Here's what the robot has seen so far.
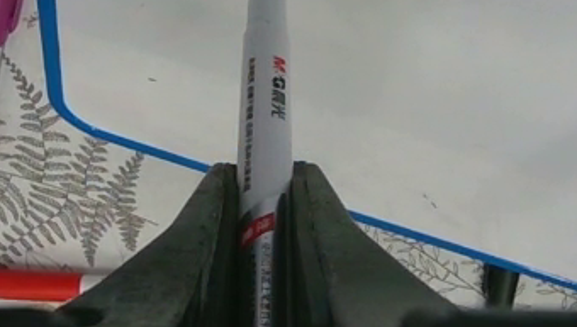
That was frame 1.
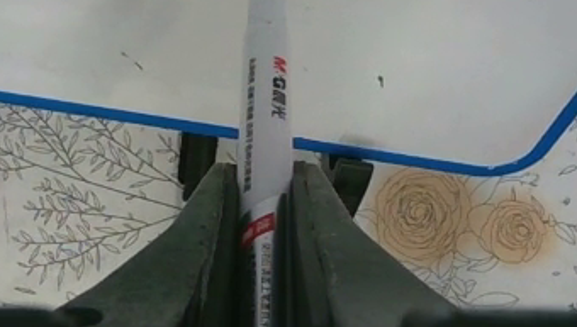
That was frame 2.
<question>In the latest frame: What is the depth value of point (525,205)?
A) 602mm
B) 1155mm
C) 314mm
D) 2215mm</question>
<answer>C)</answer>
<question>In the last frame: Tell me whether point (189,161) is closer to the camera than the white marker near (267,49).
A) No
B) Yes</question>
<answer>A)</answer>
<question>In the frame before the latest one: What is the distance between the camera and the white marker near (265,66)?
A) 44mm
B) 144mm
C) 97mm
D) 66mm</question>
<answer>B)</answer>
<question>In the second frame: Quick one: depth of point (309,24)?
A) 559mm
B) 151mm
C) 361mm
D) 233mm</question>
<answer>D)</answer>
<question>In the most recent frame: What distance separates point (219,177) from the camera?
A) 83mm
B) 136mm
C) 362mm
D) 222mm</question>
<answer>B)</answer>
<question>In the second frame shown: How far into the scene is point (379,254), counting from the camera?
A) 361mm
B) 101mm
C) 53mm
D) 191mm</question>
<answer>B)</answer>
